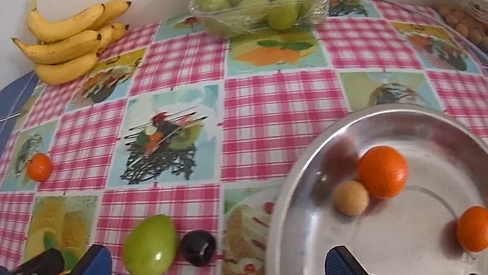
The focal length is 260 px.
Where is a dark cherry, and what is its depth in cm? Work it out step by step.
Pixel: (198, 245)
Opposite edges: (181, 239), (213, 255)
Size in pixels = √((213 - 181)² + (255 - 239)²) = 36 px
True size ≈ 2.6 cm
Distance = focal length · true size / size in pixels = 260 · 2.6 / 36 = 18.8 cm
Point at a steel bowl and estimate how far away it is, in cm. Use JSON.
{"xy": [403, 241], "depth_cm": 15.4}
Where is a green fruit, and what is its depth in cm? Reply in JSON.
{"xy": [149, 249], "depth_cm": 17.1}
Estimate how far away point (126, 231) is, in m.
0.220
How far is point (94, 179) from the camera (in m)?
0.259
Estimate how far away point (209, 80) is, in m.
0.280
